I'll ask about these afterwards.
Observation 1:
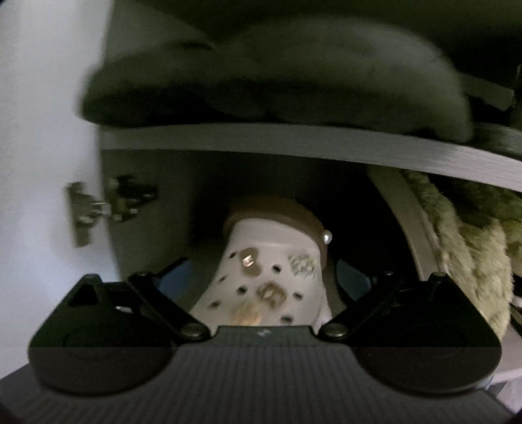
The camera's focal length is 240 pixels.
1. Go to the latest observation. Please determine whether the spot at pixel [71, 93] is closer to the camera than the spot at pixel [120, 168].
yes
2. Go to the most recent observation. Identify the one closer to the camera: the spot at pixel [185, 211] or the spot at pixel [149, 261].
the spot at pixel [149, 261]
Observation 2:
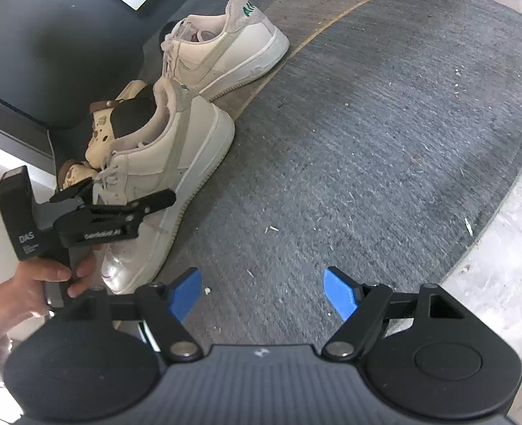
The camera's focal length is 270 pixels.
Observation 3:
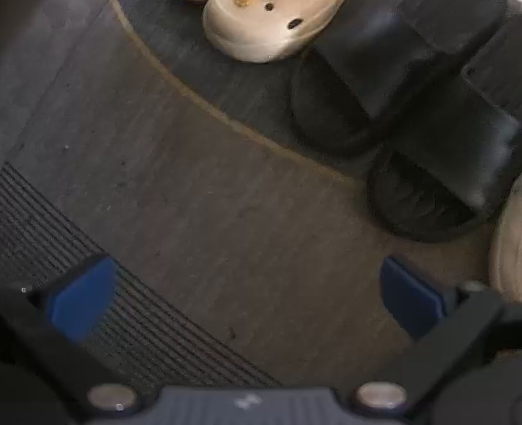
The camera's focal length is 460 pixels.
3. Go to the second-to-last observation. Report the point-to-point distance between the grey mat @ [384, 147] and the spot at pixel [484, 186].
9.6 cm
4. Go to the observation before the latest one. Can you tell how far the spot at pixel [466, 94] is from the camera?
17.7 cm
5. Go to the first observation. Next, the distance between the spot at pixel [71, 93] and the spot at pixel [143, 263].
16.1 cm
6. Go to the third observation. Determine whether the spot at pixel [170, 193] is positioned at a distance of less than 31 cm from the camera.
no
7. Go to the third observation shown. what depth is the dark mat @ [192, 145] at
47.5 cm
